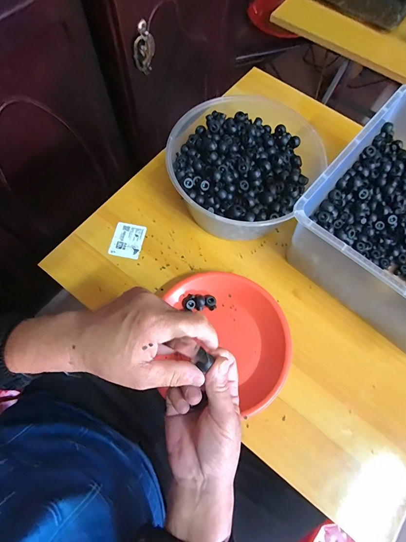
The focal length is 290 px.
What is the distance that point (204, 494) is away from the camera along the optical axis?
0.272 metres

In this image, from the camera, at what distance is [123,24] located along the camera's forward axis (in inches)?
18.61

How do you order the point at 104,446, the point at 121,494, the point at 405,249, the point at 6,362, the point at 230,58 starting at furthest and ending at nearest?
the point at 230,58 → the point at 405,249 → the point at 104,446 → the point at 121,494 → the point at 6,362

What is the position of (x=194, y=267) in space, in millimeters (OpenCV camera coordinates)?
(-14, -6, 464)

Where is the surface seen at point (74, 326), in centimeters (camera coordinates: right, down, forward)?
(-12.5, 5.4, 28.4)

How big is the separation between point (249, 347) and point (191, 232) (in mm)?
203

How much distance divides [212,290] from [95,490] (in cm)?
26.9

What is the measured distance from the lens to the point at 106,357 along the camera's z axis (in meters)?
0.260

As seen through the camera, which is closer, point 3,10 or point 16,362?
point 16,362

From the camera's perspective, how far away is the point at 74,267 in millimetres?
454

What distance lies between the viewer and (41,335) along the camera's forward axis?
0.277 m

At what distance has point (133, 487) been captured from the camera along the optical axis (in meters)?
0.333

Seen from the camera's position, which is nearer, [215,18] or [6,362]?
[6,362]

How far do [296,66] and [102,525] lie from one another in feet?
5.010

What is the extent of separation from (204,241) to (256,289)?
4.64 inches

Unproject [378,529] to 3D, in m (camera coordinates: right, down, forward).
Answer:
(0.212, 0.311, 0.353)

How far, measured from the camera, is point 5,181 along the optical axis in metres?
0.599

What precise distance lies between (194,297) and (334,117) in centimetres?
45.9

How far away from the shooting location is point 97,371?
0.864 feet

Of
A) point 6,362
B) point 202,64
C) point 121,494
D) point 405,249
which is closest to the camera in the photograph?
point 6,362

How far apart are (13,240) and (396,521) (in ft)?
2.903

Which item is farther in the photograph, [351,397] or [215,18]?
[215,18]

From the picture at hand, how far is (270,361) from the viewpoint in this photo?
39.8 cm
